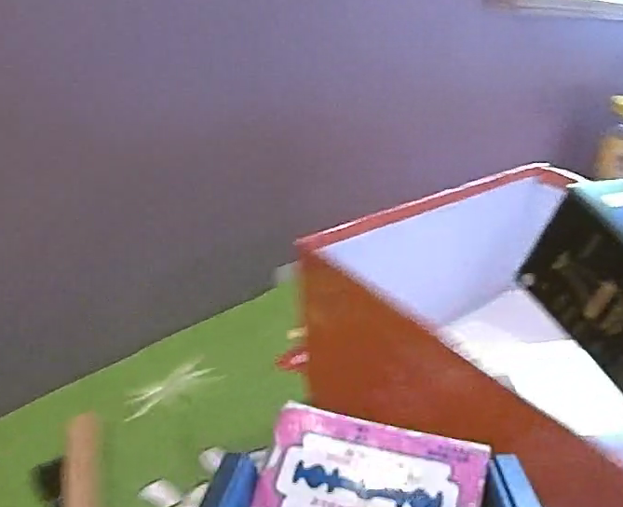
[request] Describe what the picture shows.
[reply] A gripper holds a pink box with a razor-blade design near an open red-orange box on a green surface, with a purplish wall behind.
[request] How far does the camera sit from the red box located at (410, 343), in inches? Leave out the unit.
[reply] 9.9
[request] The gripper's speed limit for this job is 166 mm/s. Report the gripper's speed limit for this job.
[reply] 166 mm/s
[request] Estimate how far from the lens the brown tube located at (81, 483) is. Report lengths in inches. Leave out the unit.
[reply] 11.5
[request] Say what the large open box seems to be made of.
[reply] It seems to be made of cardboard.
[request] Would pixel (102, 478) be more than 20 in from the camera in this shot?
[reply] no
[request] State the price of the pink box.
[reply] Can't tell from the photo.
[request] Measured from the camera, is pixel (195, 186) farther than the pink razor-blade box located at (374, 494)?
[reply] yes
